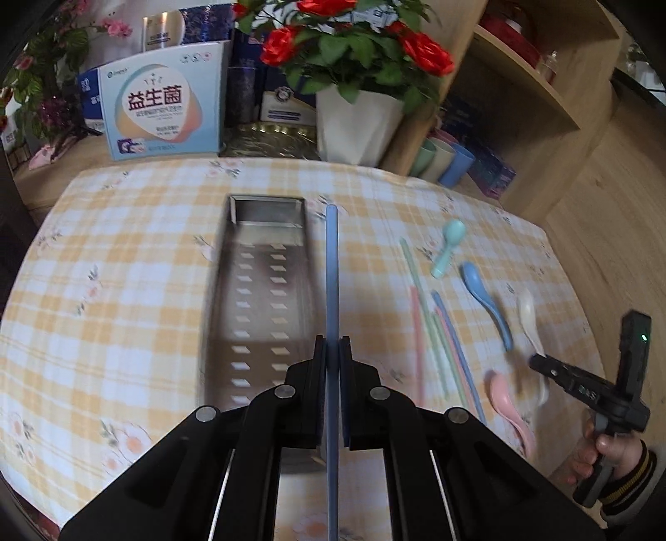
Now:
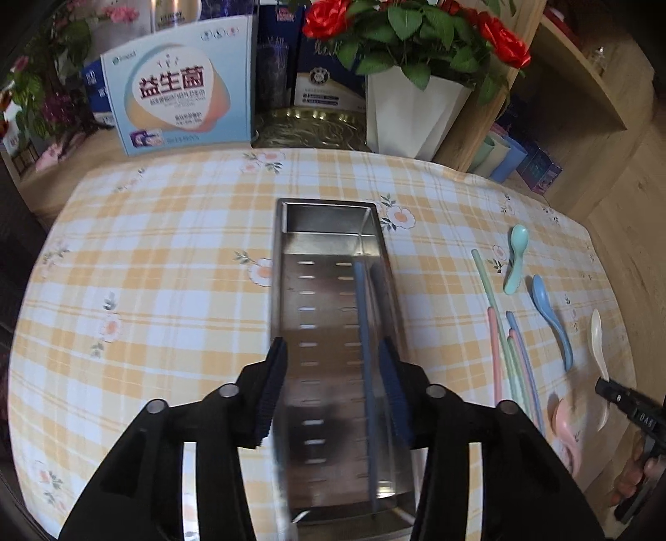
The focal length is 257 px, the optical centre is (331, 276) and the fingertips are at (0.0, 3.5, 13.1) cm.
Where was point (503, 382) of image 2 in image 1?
[426, 352]
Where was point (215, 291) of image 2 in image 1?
[175, 264]
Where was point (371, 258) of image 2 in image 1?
[298, 241]
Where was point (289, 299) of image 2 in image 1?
[231, 271]
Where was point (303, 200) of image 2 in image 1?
[247, 196]
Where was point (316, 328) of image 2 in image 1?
[251, 294]
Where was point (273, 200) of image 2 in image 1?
[228, 198]
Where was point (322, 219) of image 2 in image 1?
[263, 211]
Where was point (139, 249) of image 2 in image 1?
[120, 234]
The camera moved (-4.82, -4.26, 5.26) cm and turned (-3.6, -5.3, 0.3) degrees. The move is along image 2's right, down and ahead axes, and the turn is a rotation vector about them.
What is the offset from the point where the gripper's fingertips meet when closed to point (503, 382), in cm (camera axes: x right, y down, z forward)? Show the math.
Match in image 1: (426, 352)
Lens distortion: too large to triangulate
Depth ~ 20.8 cm
Right of the camera ~ 18.1 cm
Down from the camera ~ 11.2 cm
From the fingertips = (right, down, depth) - fingertips = (18.1, 11.2, 20.8) - (0.0, 3.5, 13.1) = (18.1, 7.7, 7.7) cm
Between the fingers? no
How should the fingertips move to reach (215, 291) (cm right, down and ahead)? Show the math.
Match in image 1: (175, 264)
Lens distortion: too large to triangulate
Depth ~ 21.4 cm
Right of the camera ~ -10.4 cm
Down from the camera ~ 1.4 cm
From the fingertips = (right, down, depth) - fingertips = (-10.4, 1.4, 21.4) - (0.0, 3.5, 13.1) = (-10.4, -2.1, 8.3) cm
Between the fingers? no
